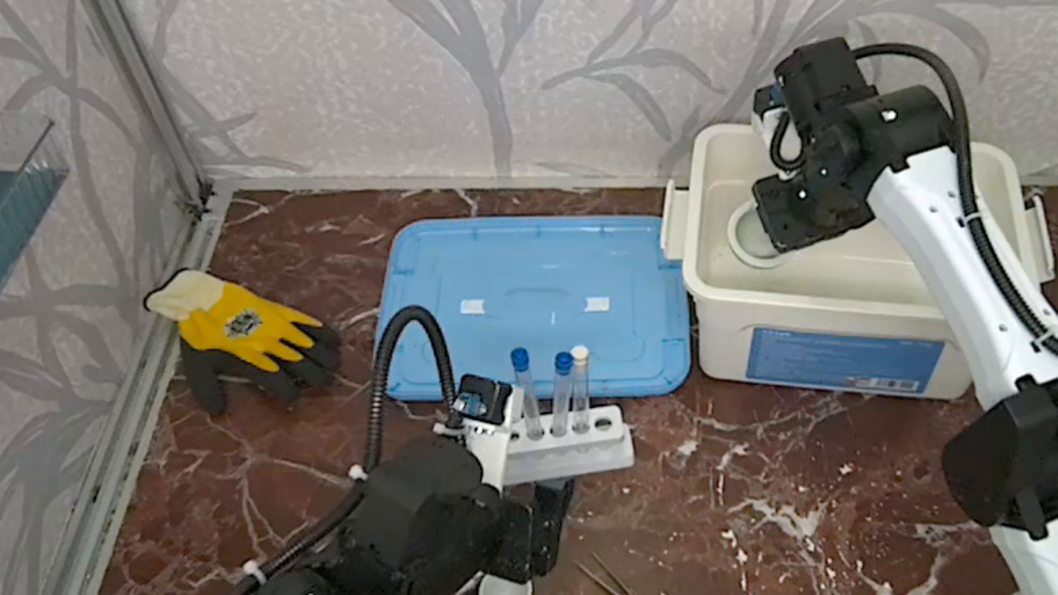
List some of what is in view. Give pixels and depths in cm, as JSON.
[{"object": "thin metal tweezers", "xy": [621, 592], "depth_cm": 90.3}, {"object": "yellow black work glove", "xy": [231, 339], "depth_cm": 106.5}]
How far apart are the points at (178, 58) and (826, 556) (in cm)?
88.6
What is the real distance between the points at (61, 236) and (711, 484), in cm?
70.7
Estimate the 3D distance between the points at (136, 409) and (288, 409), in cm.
17.8
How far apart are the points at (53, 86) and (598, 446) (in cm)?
65.7
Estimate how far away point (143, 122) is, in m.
1.16
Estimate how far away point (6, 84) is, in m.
0.93
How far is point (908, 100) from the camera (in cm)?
72.5
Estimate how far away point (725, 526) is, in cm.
95.8
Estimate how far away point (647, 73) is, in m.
1.17
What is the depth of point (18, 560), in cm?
94.0
